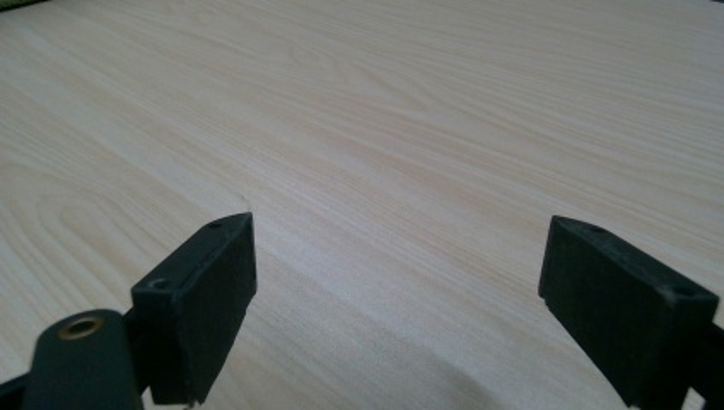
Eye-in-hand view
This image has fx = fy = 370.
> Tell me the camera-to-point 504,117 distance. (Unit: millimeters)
222
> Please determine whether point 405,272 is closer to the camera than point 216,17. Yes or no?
yes
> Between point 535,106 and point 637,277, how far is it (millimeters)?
191
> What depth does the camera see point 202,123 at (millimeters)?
207
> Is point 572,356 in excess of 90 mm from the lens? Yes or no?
yes
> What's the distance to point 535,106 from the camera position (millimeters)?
231
